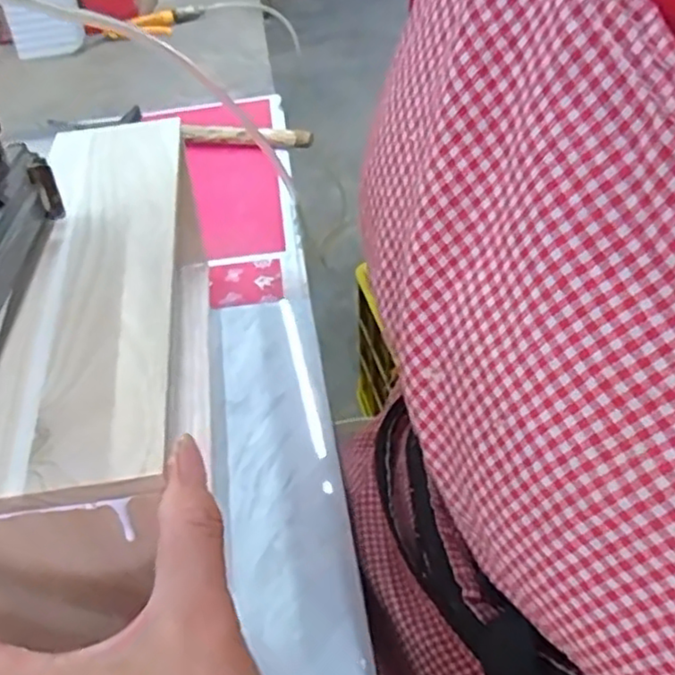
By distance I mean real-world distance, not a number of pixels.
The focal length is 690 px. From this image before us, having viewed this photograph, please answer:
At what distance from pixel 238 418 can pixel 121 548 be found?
17.9 cm

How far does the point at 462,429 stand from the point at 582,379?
0.138 ft

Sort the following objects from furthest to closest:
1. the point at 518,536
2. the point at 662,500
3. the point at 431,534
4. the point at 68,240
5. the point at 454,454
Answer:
the point at 68,240, the point at 431,534, the point at 454,454, the point at 518,536, the point at 662,500

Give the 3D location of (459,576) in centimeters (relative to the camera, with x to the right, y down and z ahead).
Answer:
(5.3, 10.5, 30.6)

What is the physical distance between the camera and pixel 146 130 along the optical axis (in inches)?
18.68

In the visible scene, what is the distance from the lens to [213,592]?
216 millimetres

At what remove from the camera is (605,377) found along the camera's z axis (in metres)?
0.150

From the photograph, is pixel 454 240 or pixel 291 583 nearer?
pixel 454 240

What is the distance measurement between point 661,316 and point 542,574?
68mm

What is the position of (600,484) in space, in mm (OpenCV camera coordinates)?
(54, 31, 149)

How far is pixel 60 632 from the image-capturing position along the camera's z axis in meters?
0.260

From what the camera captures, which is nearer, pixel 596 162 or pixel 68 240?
pixel 596 162

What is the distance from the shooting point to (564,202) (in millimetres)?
161

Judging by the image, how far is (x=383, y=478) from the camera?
1.244 ft

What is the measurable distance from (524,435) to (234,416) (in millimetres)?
282

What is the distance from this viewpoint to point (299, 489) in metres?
0.380

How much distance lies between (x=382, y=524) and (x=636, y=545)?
0.782 feet

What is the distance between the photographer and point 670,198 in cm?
14.4

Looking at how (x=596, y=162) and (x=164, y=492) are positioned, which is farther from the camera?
(x=164, y=492)

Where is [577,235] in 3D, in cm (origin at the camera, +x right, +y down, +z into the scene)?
(5.2, -2.2, 15.8)

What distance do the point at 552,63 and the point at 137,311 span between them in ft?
0.649

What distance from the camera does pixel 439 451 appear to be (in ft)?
0.663

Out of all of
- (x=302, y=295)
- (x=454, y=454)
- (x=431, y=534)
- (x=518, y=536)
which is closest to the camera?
(x=518, y=536)
